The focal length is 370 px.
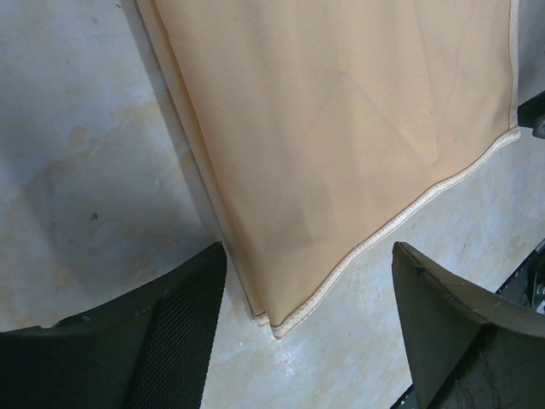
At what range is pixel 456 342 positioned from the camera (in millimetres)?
80

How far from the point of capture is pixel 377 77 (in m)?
0.180

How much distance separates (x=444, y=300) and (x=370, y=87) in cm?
12.3

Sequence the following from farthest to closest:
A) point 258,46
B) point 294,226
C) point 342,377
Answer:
point 342,377, point 294,226, point 258,46

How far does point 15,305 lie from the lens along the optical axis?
0.120m

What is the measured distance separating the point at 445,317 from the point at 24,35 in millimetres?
131

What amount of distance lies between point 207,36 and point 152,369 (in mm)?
105

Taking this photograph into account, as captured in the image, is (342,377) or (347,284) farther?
(342,377)

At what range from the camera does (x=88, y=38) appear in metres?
0.112

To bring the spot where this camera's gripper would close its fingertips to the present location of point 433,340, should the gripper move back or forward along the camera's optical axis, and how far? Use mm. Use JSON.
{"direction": "back", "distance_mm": 53}

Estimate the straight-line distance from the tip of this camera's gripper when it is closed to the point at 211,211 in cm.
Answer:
4.2

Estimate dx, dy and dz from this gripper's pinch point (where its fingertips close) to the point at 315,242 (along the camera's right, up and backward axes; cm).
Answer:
(0.7, 0.1, -3.3)

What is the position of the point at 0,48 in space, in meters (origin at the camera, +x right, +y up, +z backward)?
(-0.070, 0.040, -0.102)

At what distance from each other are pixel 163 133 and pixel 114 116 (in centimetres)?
1.6

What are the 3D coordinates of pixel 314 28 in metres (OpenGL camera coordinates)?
(0.018, 0.074, -0.152)

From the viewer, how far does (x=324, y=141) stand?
172mm

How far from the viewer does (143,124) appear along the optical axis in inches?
4.97

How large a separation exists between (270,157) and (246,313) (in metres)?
0.073

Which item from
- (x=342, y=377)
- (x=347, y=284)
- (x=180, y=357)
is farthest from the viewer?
(x=342, y=377)

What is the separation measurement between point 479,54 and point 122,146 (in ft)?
0.737

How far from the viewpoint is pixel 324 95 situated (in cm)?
16.4

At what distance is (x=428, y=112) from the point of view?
212 mm

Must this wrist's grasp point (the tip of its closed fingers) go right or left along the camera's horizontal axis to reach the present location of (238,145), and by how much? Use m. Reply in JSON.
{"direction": "left", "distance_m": 0.028}

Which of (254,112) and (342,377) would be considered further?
(342,377)

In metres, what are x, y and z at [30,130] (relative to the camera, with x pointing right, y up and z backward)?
(-0.068, 0.021, -0.110)

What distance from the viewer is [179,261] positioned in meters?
0.147

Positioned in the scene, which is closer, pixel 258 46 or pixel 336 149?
pixel 258 46
